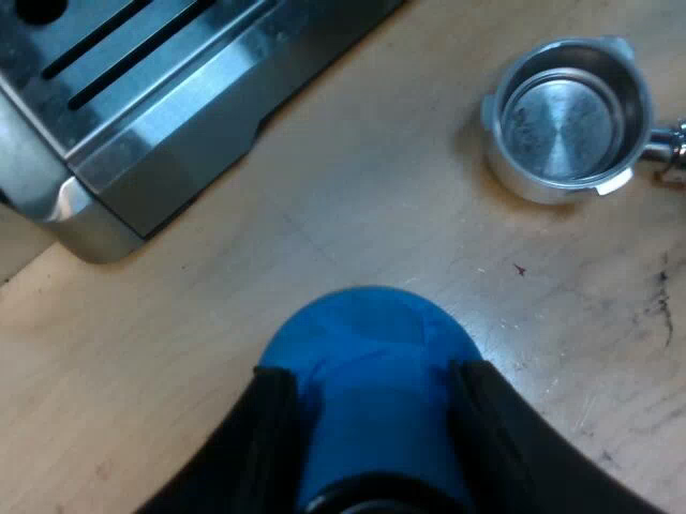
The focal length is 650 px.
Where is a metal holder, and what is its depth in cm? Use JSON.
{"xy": [568, 117], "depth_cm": 27.0}
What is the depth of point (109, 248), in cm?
25.2
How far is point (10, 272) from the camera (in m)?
0.272
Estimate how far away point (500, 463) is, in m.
0.085
